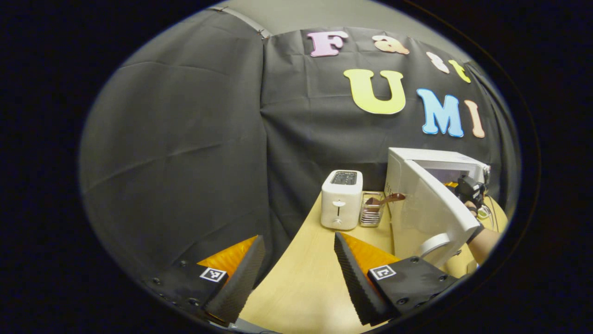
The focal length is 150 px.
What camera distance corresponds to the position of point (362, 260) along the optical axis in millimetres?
83

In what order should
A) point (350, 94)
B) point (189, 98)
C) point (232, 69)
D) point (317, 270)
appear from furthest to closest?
1. point (350, 94)
2. point (232, 69)
3. point (189, 98)
4. point (317, 270)

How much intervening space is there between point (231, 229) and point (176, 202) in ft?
1.043

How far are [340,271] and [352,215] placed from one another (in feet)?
0.731

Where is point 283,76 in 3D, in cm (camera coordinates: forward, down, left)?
(74.4, -66.0, 8.6)

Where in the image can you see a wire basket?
[371, 209]

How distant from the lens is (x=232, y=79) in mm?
573

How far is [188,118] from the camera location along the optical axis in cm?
43.0

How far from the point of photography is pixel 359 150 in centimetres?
75.2

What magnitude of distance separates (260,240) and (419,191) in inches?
14.16

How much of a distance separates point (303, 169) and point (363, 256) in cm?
79.7

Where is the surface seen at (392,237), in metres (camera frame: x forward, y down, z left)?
(0.400, 0.273, -0.341)

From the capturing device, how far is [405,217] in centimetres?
33.0

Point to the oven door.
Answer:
(437, 215)

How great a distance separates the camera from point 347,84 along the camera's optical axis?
0.681 meters

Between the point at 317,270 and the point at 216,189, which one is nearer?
the point at 317,270

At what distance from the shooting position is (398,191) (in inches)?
17.70

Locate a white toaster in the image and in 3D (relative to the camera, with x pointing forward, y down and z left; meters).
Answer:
(342,200), at (0.455, 0.110, -0.145)

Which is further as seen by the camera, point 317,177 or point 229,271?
point 317,177

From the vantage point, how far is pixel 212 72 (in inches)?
18.32
